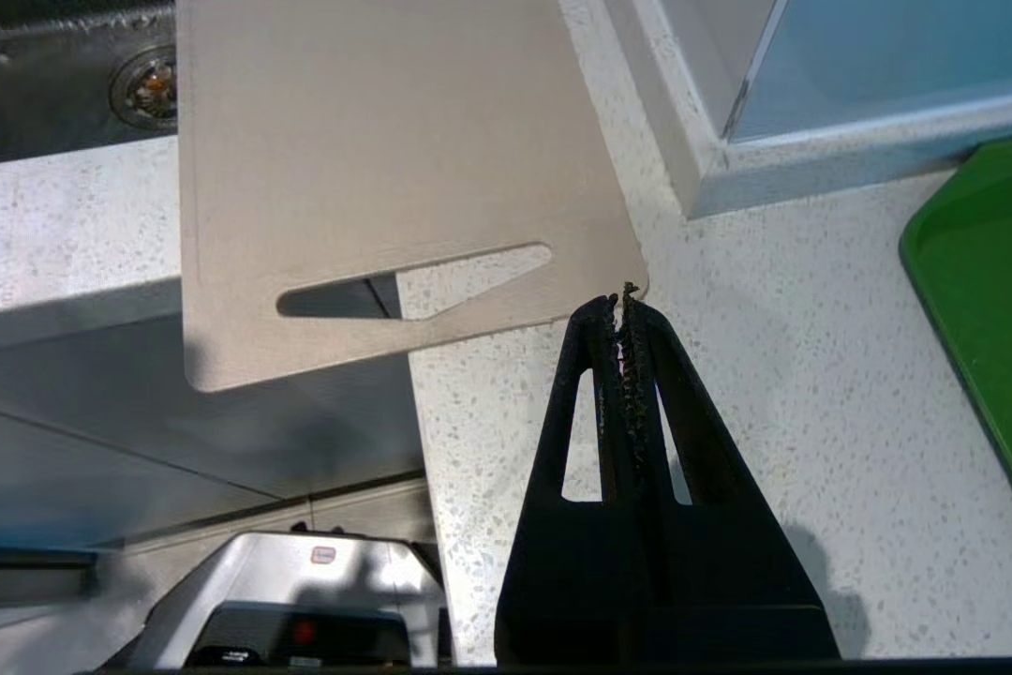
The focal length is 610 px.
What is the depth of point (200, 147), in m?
0.36
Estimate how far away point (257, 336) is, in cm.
32.4
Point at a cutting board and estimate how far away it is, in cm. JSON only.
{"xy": [393, 151], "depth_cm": 36.6}
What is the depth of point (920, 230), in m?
0.34
